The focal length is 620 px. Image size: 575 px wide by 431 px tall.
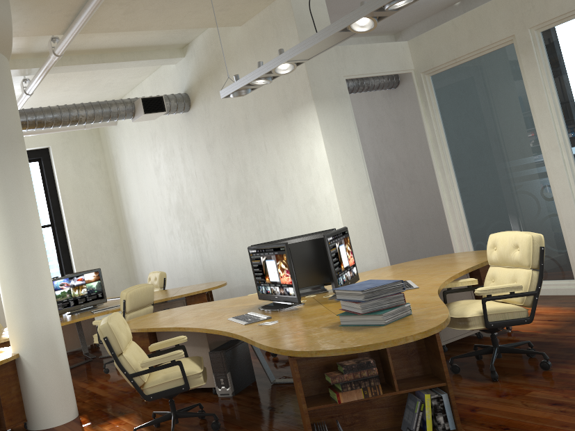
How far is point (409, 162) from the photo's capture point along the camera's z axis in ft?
42.0

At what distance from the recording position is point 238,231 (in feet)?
30.7

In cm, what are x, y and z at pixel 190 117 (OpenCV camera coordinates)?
(-154, -159, 986)

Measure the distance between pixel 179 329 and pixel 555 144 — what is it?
15.2ft

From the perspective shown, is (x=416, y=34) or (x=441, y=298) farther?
(x=416, y=34)

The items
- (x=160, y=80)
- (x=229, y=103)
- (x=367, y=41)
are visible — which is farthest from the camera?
(x=367, y=41)

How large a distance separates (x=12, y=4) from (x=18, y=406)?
13.0 ft

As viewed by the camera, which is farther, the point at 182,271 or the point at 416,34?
the point at 416,34

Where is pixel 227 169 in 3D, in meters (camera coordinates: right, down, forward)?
(-0.90, -0.68, 9.30)

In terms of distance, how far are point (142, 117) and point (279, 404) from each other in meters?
5.43

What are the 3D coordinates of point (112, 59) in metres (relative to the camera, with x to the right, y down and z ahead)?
(-2.60, -2.36, 8.93)

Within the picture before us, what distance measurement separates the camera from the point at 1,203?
552 cm

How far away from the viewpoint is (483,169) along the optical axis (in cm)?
825

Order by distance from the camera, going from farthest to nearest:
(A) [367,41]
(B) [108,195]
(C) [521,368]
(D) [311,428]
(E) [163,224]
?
1. (B) [108,195]
2. (A) [367,41]
3. (E) [163,224]
4. (C) [521,368]
5. (D) [311,428]

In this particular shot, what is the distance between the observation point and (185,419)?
5202 mm

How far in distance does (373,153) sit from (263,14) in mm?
6003

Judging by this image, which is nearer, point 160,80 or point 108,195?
point 160,80

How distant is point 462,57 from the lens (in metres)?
8.10

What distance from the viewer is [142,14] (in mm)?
6966

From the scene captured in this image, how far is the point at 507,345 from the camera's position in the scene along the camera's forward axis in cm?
537

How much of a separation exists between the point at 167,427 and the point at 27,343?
1612 millimetres

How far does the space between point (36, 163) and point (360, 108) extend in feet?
39.7

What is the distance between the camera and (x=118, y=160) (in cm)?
1249
